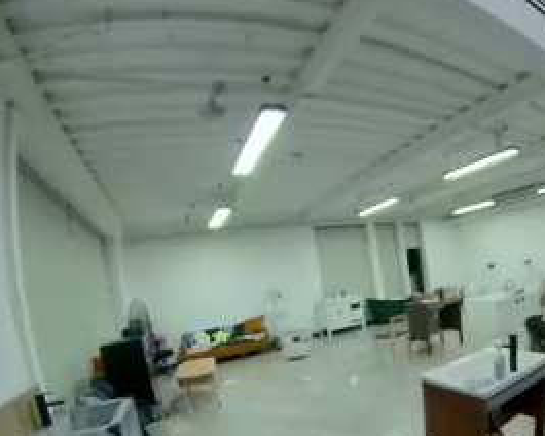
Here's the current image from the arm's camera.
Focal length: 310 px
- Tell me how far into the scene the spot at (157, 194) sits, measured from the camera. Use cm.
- 423.9 cm, roughly.
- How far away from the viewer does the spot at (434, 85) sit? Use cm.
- The depth is 257.3 cm.
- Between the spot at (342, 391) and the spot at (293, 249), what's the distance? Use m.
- My estimate is 3.312 m.
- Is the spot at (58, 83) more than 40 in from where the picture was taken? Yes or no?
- Yes.
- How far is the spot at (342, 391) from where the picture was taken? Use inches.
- Approximately 113.9 in.
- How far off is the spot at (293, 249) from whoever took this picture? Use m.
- 5.947 m, roughly.
